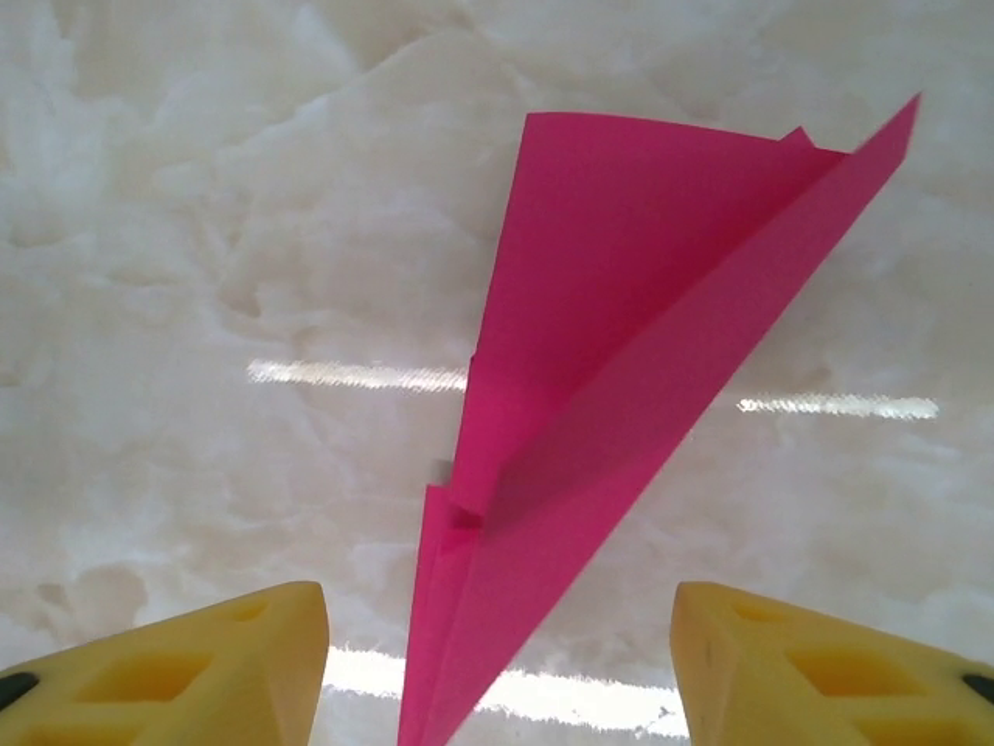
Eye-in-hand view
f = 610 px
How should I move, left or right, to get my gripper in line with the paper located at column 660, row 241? right
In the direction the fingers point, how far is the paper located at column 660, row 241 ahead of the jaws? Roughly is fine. about 9 centimeters
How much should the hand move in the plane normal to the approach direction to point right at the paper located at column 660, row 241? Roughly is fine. 4 centimeters to the right and 4 centimeters up
